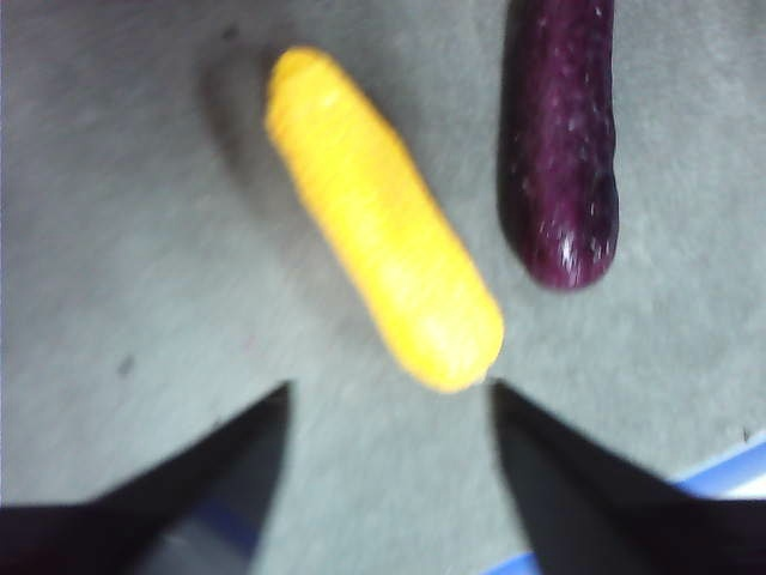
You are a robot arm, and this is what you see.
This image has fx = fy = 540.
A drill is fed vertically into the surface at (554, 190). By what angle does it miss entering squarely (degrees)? 33°
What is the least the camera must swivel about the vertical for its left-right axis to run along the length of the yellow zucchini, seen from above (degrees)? 58°
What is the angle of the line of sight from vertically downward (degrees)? 20°
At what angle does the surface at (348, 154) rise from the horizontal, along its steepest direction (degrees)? 9°
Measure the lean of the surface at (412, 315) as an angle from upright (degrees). 67°
